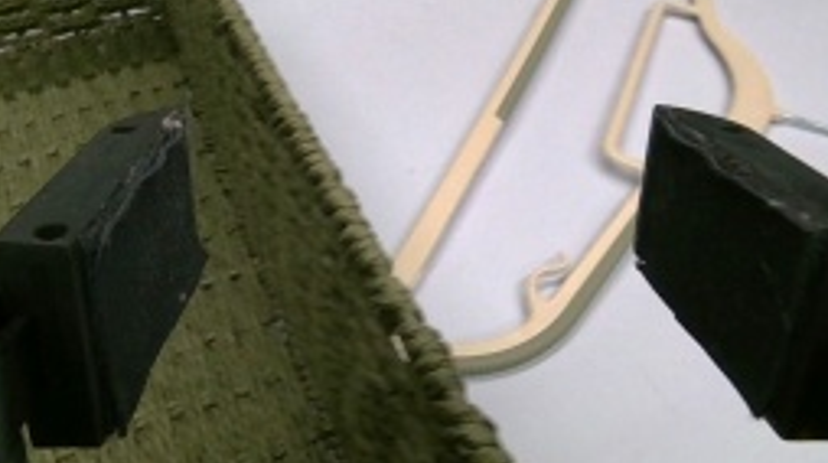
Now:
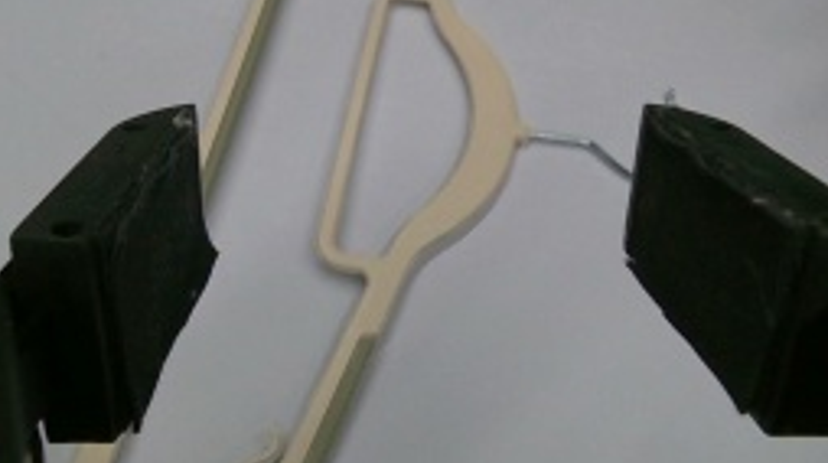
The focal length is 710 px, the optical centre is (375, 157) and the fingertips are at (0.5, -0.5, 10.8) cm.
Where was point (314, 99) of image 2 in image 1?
[599, 62]
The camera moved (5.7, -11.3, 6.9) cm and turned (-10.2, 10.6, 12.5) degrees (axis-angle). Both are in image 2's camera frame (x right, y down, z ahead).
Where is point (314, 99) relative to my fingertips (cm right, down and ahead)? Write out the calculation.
Match in image 1: (599, 62)
Lens distortion: small
Corrected for the turn = (599, 62) rotated by (10.2, -10.6, -12.5) degrees = (429, -98)
Shift in y = -98 - 99 = -197 px
Pixels from centre = -98 - 157 = -255 px
Depth = (focal length * move down - pixels from centre * move ahead) / shift = (710 * (-11.3) - (-255) * 6.9) / (-197) = (-8023 - (-1759.5)) / (-197) = -6263.5 / (-197) = 31.8 cm
Right of the camera = (x - centre x) * depth / focal length = (314 - 375) * 31.8 / 710 = -2.7 cm
Down from the camera = (y - centre y) * depth / focal length = (99 - 157) * 31.8 / 710 = -2.6 cm
From the fingertips = (right, down, depth) - fingertips = (-2.7, -2.6, 31.8) - (0.5, -0.5, 10.8) = (-3.2, -2.1, 21.0) cm
Between the fingers? no
